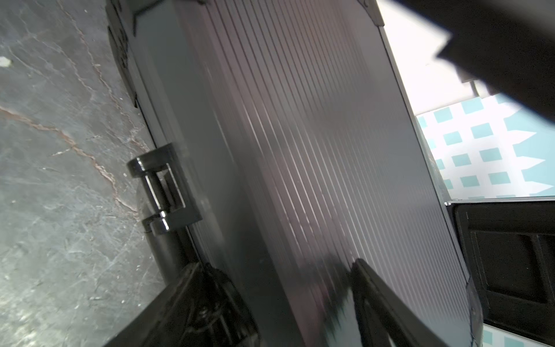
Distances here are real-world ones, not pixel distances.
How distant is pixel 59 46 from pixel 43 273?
12.8 cm

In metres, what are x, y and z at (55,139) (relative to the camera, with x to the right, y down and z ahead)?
(-0.130, -0.016, 0.115)

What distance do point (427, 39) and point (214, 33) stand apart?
0.315m

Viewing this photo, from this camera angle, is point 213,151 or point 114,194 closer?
point 213,151

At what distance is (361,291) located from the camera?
0.277 feet

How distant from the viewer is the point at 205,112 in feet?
0.235

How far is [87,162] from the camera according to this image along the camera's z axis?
0.399 ft

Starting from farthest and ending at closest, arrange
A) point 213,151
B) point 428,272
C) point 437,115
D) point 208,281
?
point 437,115 → point 428,272 → point 208,281 → point 213,151

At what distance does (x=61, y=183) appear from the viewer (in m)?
0.114

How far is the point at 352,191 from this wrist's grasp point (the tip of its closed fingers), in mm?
63

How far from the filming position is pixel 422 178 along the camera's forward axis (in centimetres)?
18.3

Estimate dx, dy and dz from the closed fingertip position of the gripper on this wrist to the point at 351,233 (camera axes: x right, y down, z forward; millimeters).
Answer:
(42, -18, 9)

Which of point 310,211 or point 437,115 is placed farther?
point 437,115

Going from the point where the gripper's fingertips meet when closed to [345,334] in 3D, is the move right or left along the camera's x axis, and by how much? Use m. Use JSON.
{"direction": "right", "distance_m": 0.032}

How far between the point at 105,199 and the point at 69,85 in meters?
0.071

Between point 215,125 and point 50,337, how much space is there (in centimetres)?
14.1

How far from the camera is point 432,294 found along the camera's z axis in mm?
150

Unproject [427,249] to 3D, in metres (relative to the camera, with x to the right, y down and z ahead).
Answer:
(0.129, 0.063, 0.161)

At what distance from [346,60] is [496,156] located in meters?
0.557

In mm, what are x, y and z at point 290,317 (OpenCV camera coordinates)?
(7, 53, 74)

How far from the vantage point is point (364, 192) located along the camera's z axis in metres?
0.123

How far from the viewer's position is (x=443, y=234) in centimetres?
18.8

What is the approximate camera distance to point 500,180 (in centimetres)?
46.2

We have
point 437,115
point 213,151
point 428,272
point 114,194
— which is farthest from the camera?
point 437,115

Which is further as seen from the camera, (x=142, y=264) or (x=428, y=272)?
(x=428, y=272)

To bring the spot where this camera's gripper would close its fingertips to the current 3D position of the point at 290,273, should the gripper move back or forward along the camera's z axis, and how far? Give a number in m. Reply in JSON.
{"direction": "back", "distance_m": 0.019}

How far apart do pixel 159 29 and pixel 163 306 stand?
0.094 m
